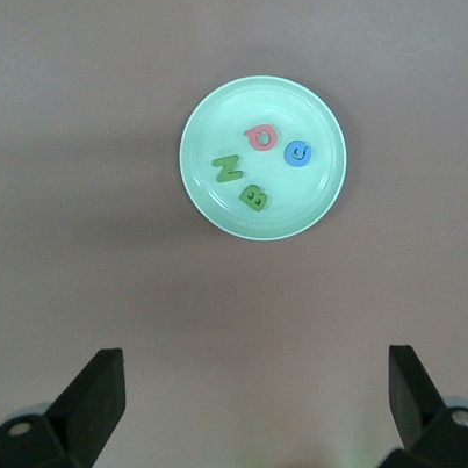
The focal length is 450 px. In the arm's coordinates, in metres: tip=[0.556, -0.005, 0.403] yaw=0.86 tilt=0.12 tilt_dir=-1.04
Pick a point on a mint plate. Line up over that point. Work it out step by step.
Mint plate: at (202, 189)
Where the gripper would land: (286, 164)
Error right in the image ≈ -0.104 m
Error up in the image ≈ -0.028 m
Image right, in the arm's axes = (cos(yaw), sin(yaw)) = (cos(0.86), sin(0.86)) = (0.652, 0.758)
Image up, in the arm's axes = (-sin(yaw), cos(yaw)) = (-0.758, 0.652)
Move = error right × image right + error up × image up = -0.104 × (0.652, 0.758) + (-0.028) × (-0.758, 0.652) = (-0.047, -0.097) m
Goal = tip + move = (0.556, -0.005) + (-0.047, -0.097) = (0.509, -0.102) m
Length of the move = √((-0.047)² + (-0.097)²) = 0.108 m
Lined up already (within 0.02 m)? 0.108 ≥ 0.02, so no
